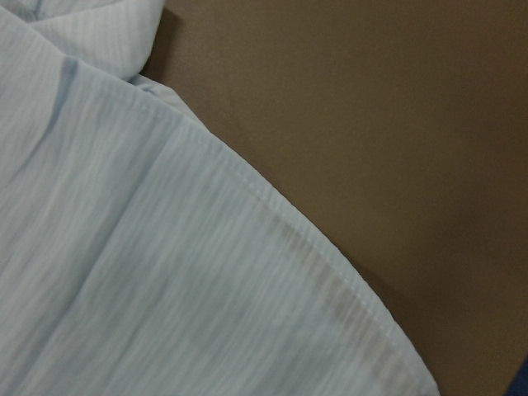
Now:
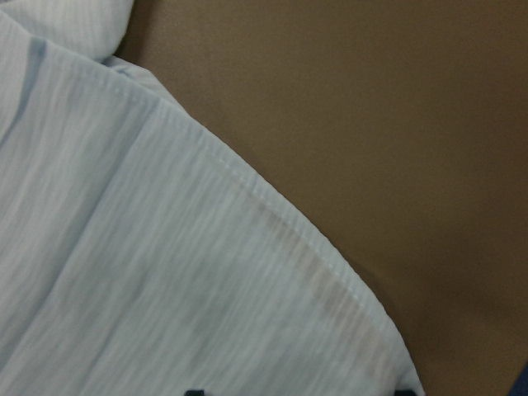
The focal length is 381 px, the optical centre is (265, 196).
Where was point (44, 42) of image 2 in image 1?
[76, 62]
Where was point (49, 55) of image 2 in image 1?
[81, 74]
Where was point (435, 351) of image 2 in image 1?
[437, 356]
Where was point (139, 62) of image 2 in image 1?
[163, 80]
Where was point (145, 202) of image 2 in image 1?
[168, 212]
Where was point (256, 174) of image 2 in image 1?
[272, 187]
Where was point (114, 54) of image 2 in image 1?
[140, 73]
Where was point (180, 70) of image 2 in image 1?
[201, 89]
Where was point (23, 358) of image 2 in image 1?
[52, 356]
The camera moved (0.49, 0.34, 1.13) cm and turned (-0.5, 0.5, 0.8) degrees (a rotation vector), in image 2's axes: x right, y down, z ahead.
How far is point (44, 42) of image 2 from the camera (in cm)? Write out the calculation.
Same point in image 1: (76, 62)
Lens distortion: small
With the camera's turn undone = (76, 62) rotated by (0.5, -0.5, -0.8) degrees = (69, 60)
Disparity in x = 69 - 44 = 25 px
Pixels from centre = 69 - 265 = -196 px
Depth = (focal length · move right - pixels from centre · move ahead) / disparity = (381 · 0.49 - (-196) · 1.13) / 25 = (186.69 - (-221.48)) / 25 = 408.17 / 25 = 16.3 cm
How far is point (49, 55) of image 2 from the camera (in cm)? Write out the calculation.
Same point in image 1: (81, 74)
Lens distortion: small
With the camera's turn undone = (81, 74) rotated by (0.5, -0.5, -0.8) degrees = (75, 72)
Disparity in x = 75 - 49 = 26 px
Pixels from centre = 75 - 265 = -190 px
Depth = (focal length · move right - pixels from centre · move ahead) / disparity = (381 · 0.49 - (-190) · 1.13) / 26 = (186.69 - (-214.7)) / 26 = 401.39 / 26 = 15.4 cm
